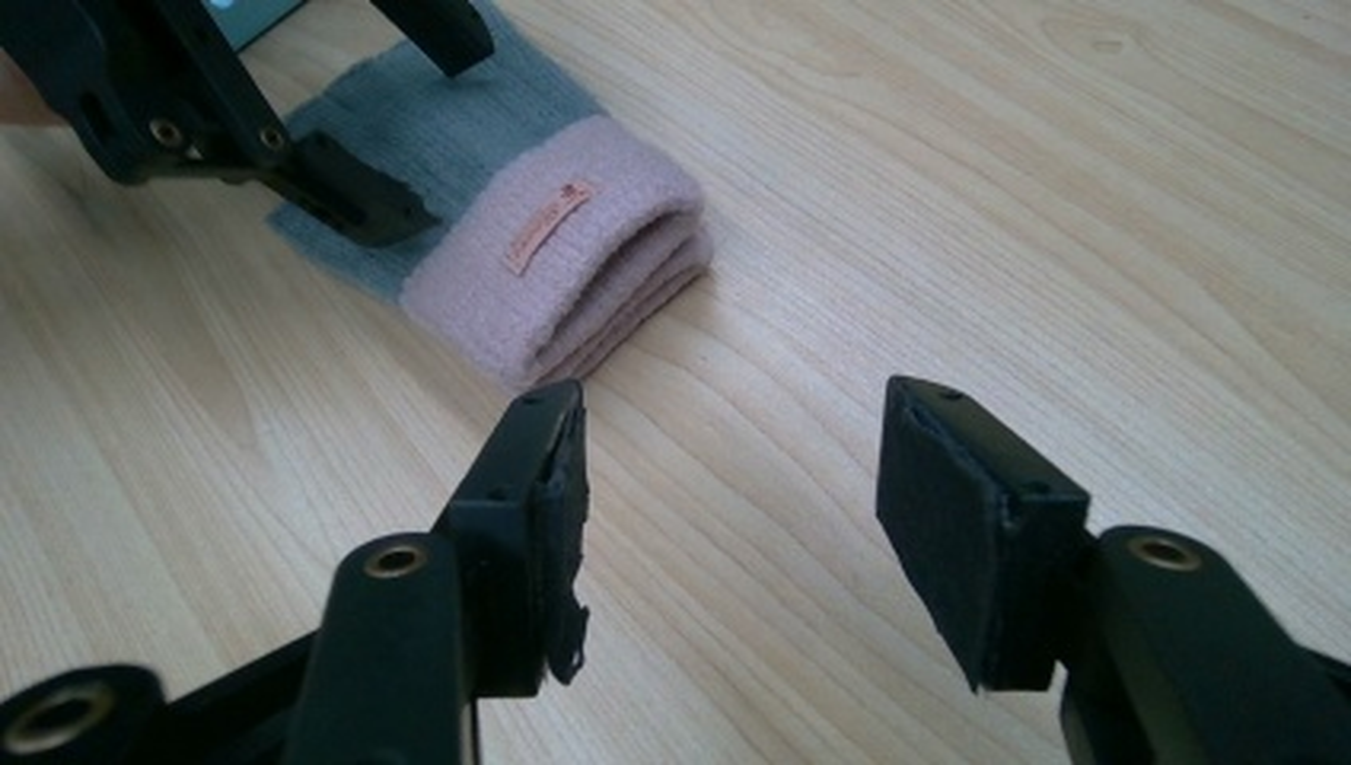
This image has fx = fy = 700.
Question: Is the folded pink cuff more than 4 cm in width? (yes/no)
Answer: yes

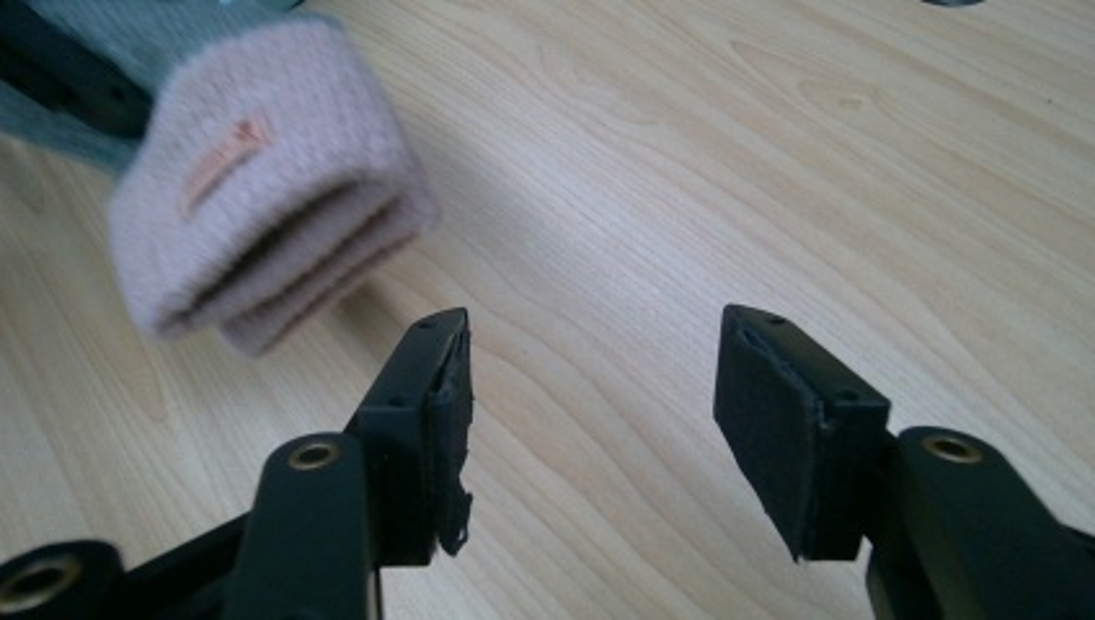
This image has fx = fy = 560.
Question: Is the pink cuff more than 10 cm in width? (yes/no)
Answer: no

